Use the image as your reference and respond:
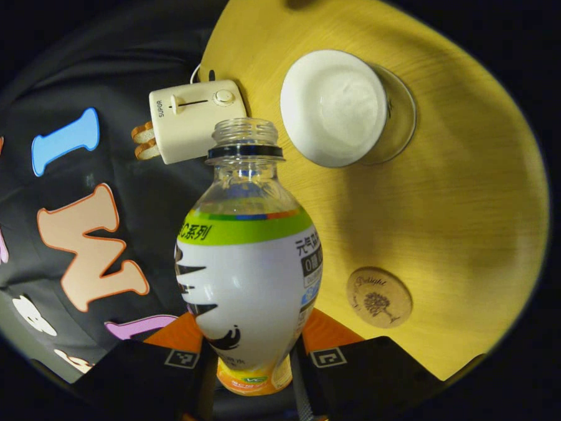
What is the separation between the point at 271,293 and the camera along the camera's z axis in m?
0.068

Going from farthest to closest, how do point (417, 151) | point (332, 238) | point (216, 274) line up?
1. point (332, 238)
2. point (417, 151)
3. point (216, 274)

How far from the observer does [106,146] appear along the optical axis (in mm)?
399

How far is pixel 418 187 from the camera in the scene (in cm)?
12.8

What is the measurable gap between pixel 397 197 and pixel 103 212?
0.641 meters

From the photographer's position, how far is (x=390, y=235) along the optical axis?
0.162 meters

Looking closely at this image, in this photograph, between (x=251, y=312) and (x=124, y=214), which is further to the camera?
(x=124, y=214)

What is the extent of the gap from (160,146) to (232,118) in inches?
4.90

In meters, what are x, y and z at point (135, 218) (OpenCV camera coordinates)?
(-0.401, 0.021, 0.449)

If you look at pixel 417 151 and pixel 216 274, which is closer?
pixel 216 274

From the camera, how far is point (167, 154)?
0.937 feet

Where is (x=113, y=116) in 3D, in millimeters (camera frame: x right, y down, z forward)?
(-502, -349, 386)

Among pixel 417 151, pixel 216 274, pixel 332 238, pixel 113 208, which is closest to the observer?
pixel 216 274

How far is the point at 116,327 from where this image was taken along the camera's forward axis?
349 mm

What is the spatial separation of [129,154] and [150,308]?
53.4 centimetres

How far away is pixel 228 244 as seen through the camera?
0.223 feet

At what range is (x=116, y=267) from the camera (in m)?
0.395

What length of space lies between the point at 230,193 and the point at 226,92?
29.1cm

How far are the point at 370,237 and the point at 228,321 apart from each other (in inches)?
6.34

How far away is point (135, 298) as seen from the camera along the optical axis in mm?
408

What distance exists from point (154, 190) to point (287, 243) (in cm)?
55.5

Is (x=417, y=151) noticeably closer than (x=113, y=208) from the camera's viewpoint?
Yes

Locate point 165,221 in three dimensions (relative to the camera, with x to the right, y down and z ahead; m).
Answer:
(-0.325, 0.033, 0.497)
